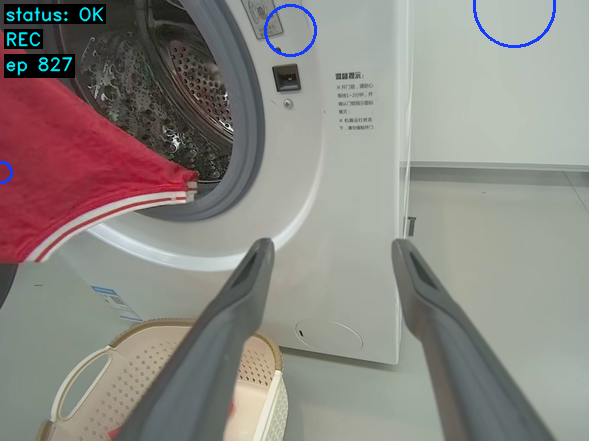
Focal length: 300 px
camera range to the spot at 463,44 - 65.6 centimetres
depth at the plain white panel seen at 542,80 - 63.8 centimetres
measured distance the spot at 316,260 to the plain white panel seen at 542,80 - 69.8 centimetres
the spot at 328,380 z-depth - 49.4 centimetres
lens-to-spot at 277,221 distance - 36.4 centimetres
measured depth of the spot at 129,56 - 65.0 centimetres
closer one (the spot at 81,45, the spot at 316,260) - The spot at 316,260
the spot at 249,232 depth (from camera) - 39.3 centimetres
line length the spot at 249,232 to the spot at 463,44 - 64.8 centimetres
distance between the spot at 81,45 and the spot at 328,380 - 64.5 centimetres
